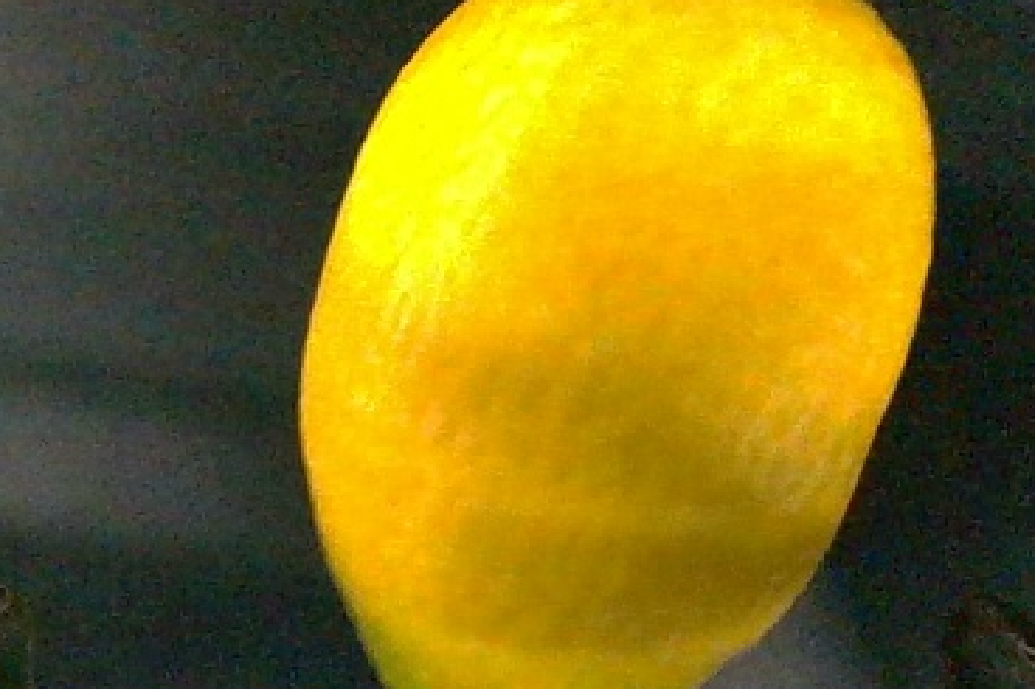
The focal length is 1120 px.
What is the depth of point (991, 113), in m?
0.140
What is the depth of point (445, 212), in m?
0.091
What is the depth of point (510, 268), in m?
0.088
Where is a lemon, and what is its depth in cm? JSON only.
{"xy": [622, 324], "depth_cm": 8.7}
